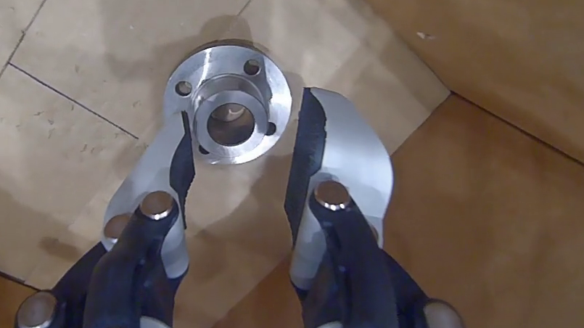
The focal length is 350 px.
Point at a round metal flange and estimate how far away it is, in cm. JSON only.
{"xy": [234, 94], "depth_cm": 13.7}
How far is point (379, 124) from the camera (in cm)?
17.6
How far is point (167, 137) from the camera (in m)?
0.112
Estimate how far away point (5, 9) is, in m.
0.129
